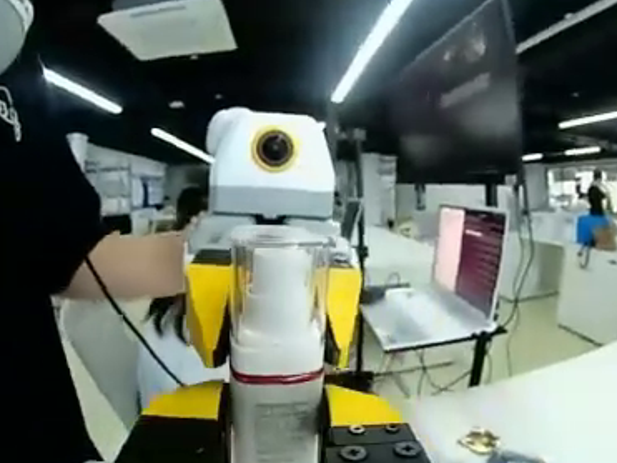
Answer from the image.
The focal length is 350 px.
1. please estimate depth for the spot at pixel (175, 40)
247.7 centimetres
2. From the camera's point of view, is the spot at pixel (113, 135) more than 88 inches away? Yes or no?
yes
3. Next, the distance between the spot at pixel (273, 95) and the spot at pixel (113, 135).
272.2 centimetres
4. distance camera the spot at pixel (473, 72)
60.2 centimetres
